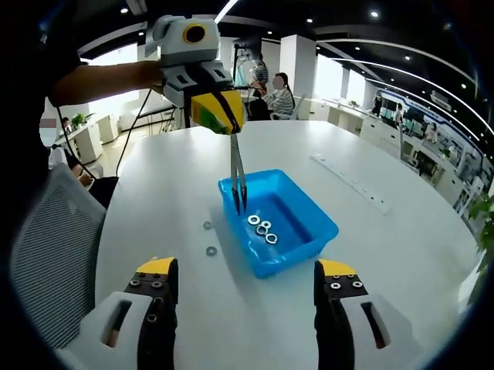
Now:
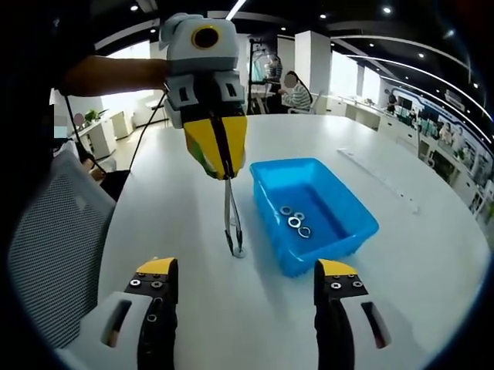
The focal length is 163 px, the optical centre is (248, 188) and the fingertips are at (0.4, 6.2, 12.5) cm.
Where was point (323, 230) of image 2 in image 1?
[289, 236]
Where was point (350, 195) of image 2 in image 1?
[312, 203]
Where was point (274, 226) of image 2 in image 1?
[243, 234]
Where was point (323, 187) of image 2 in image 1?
[288, 196]
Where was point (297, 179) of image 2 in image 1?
[263, 191]
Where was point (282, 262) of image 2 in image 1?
[253, 266]
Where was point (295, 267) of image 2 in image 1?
[264, 270]
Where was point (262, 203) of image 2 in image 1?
[231, 215]
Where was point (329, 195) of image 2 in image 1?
[293, 203]
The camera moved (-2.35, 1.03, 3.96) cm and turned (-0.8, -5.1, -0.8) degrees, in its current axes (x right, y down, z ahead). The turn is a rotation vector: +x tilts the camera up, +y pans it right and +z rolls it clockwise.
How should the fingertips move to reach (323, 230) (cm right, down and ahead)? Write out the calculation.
In image 1: (289, 236)
Lens distortion: too large to triangulate
Estimated depth ≈ 20.4 cm
Right of the camera ≈ 10.5 cm
Down from the camera ≈ 5.9 cm
From the fingertips = (right, down, depth) - fingertips = (10.5, 5.9, 20.4) - (0.4, 6.2, 12.5) = (10.1, -0.3, 7.9) cm
Between the fingers? no
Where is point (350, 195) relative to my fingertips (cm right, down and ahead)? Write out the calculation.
In image 1: (312, 203)
Lens distortion: too large to triangulate
Estimated depth ≈ 19.0 cm
Right of the camera ≈ 13.9 cm
Down from the camera ≈ 0.9 cm
From the fingertips = (right, down, depth) - fingertips = (13.9, 0.9, 19.0) - (0.4, 6.2, 12.5) = (13.5, -5.3, 6.5) cm
Between the fingers? no
